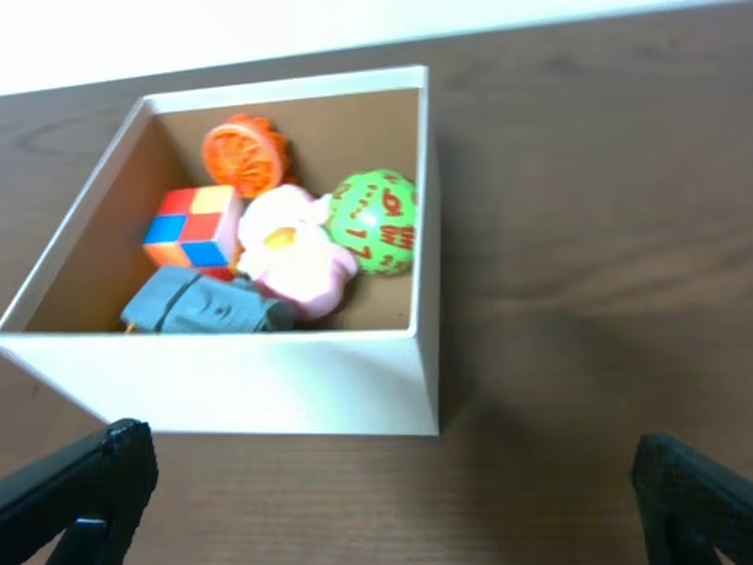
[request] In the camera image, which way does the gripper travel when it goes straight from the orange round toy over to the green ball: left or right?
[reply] Right
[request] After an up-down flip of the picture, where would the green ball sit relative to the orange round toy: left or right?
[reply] Right
